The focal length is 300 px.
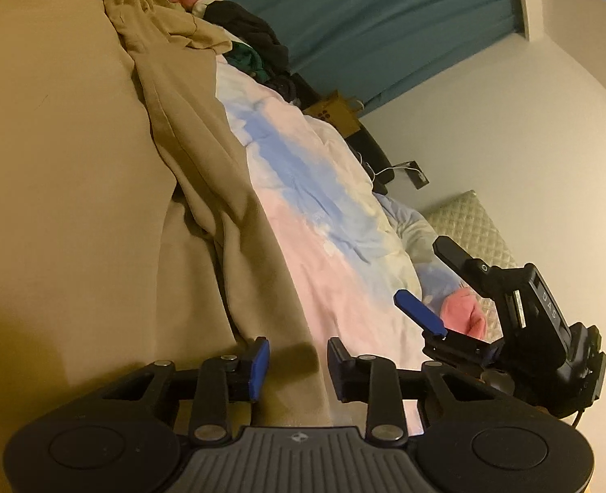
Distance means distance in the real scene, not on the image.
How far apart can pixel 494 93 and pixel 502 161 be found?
55.2cm

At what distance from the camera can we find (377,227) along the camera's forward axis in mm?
718

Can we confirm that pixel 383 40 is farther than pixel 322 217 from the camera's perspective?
Yes

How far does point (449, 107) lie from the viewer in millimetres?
1706

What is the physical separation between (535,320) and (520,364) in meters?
0.051

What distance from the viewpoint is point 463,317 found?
85.6 cm

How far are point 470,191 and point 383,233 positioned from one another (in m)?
1.068

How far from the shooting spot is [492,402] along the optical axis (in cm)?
6.1

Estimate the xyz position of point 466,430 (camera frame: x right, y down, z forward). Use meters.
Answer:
(0.038, 0.041, 0.052)

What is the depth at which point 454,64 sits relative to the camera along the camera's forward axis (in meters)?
1.734

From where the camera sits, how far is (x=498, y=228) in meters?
1.409

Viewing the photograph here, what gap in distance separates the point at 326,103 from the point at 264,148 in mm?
1434

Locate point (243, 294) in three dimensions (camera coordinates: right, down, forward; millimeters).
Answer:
(-35, 28, 175)

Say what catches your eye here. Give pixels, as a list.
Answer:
- tan garment (93,192)

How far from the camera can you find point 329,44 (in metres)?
1.472

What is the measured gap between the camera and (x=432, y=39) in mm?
1569

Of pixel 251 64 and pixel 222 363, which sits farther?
pixel 251 64

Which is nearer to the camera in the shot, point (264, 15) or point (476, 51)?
point (264, 15)
